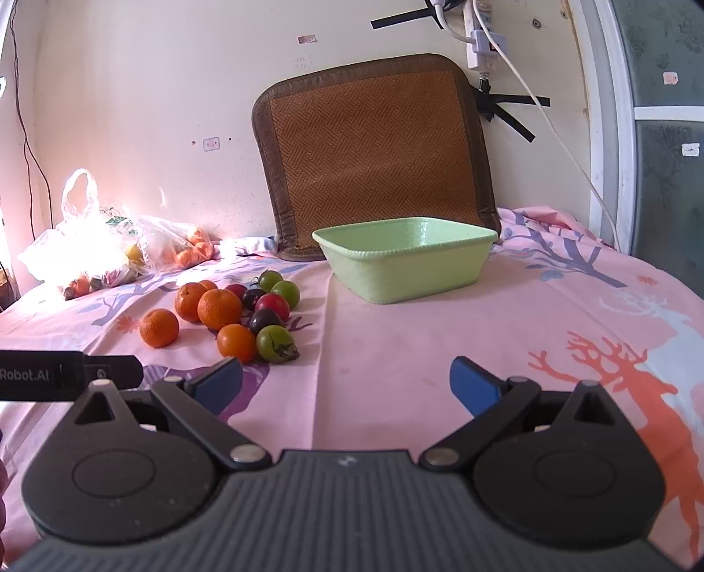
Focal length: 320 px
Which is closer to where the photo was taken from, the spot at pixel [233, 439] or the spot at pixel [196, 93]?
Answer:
Pretty sure it's the spot at pixel [233, 439].
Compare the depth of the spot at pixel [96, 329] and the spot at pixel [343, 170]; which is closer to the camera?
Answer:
That would be the spot at pixel [96, 329].
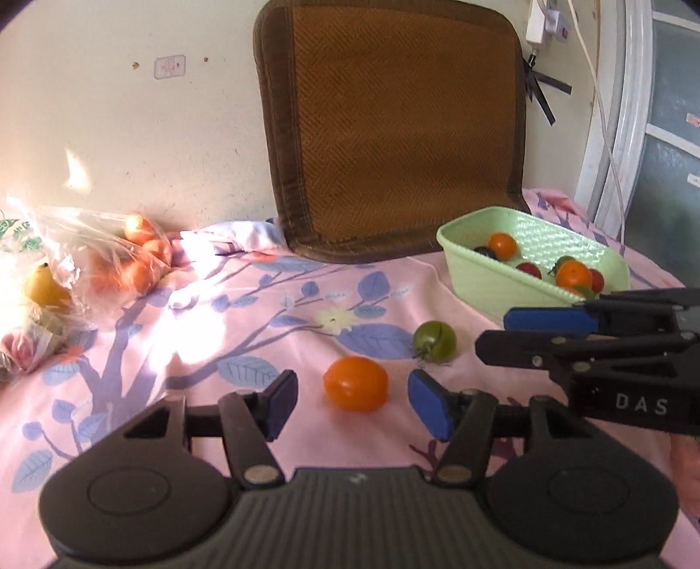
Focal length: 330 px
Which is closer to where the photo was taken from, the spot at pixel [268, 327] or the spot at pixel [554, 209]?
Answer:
Pretty sure it's the spot at pixel [268, 327].
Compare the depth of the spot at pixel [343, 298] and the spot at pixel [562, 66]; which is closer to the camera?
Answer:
That would be the spot at pixel [343, 298].
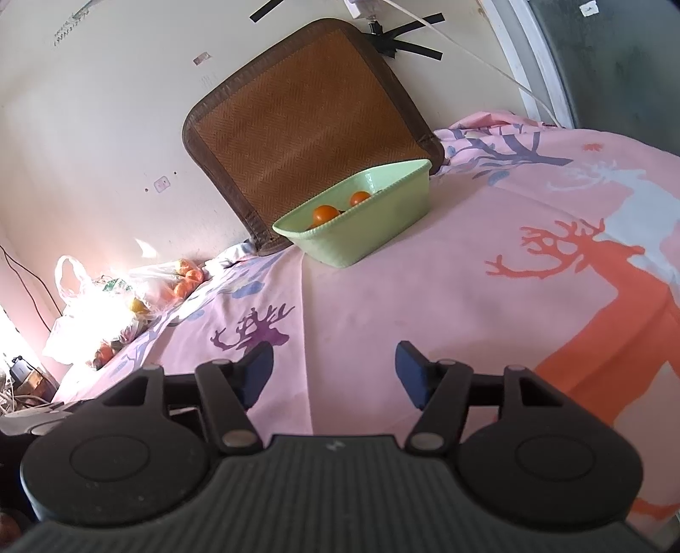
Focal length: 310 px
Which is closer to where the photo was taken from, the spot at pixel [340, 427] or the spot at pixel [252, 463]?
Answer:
Pretty sure it's the spot at pixel [252, 463].
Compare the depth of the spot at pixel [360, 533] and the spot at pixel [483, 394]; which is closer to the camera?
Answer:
That would be the spot at pixel [360, 533].
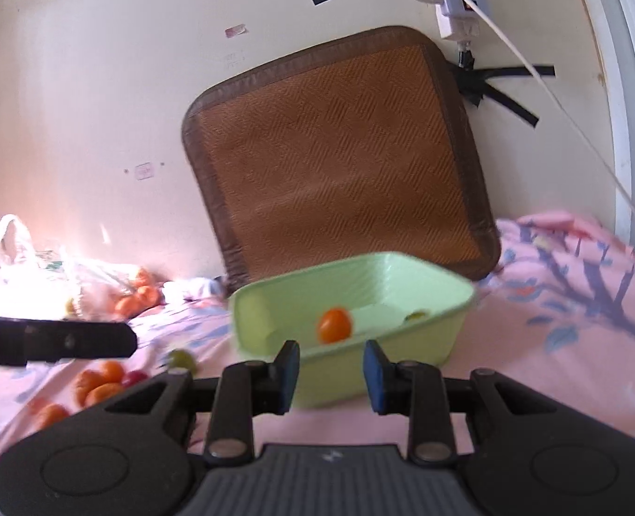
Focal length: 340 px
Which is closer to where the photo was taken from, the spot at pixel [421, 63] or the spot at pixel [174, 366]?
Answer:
Pretty sure it's the spot at pixel [174, 366].
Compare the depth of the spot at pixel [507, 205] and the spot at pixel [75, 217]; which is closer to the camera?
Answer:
That would be the spot at pixel [507, 205].
